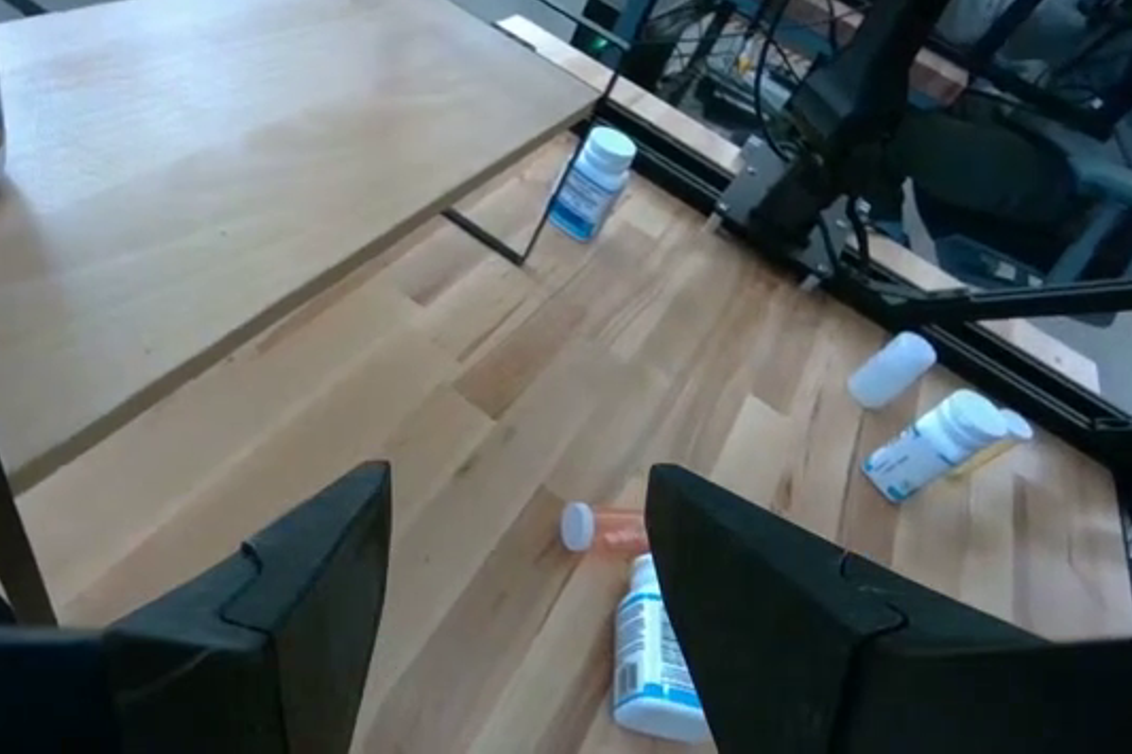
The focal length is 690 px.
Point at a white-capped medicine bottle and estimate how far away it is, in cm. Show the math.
Location: (599, 177)
Edge pixels: (567, 232), (621, 135)
Apparent size = sqrt((621 - 567)^2 + (232 - 135)^2) = 111 px
Real size: about 8.7 cm
Depth = focal length * real size / apparent size = 690 * 8.7 / 111 = 54.1 cm
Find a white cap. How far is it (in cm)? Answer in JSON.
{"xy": [576, 519], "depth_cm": 38.3}
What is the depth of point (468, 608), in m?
0.35
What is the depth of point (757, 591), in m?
0.07
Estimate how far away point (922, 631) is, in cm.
5.9
